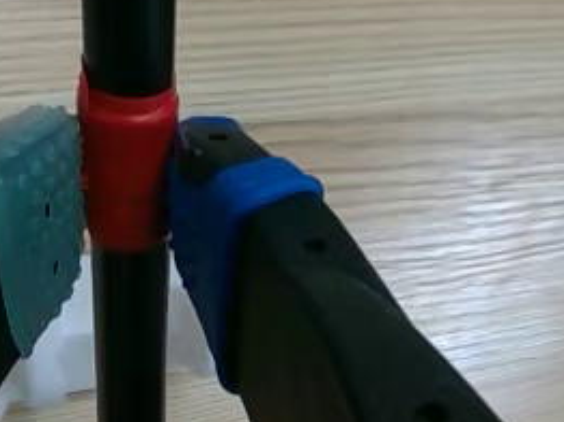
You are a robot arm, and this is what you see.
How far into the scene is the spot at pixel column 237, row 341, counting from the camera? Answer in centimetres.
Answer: 10.5 centimetres
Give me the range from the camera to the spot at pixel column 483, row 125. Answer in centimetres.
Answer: 33.4 centimetres
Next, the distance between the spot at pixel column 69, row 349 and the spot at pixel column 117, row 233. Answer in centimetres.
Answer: 15.1 centimetres
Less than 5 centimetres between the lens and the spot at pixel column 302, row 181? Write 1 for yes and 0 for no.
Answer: 0
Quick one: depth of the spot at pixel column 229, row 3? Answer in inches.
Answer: 11.3 inches
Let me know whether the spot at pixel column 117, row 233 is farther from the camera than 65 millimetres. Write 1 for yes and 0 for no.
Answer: 1
